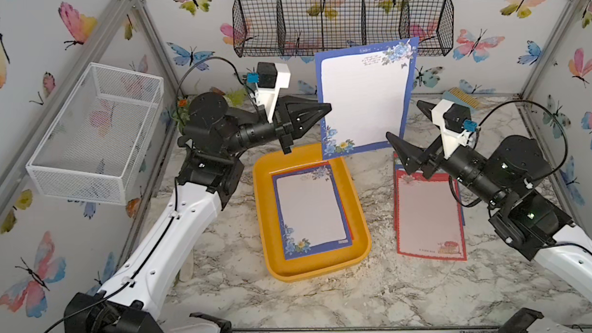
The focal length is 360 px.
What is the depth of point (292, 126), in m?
0.601
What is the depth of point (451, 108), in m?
0.522
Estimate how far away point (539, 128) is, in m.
1.211
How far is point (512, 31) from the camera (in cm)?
107.1
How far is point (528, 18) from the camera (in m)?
1.049
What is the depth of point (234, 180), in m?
0.569
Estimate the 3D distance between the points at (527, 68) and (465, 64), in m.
0.207
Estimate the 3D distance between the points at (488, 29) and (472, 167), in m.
0.678
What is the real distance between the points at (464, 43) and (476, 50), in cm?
5.5
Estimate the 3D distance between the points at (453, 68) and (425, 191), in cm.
43.8
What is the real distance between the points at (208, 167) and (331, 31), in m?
0.610
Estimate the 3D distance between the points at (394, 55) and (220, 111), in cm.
28.3
